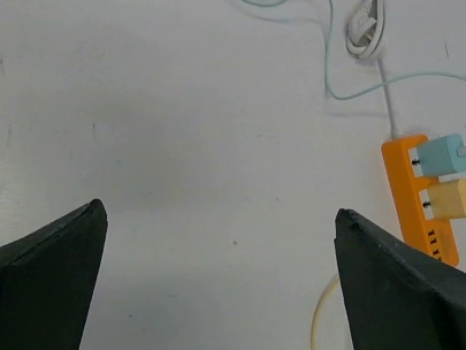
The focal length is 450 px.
Prompt: If the teal adapter were dragged vertically to the bottom of the photo, would the bottom-right quarter contain it?
Response: yes

Prompt: To move the yellow plug off the picture by the shortest route, should it be slid left or right?
Response: right

Prompt: To bring the yellow plug to the middle of the view, should the viewport pan left or right?
Response: right

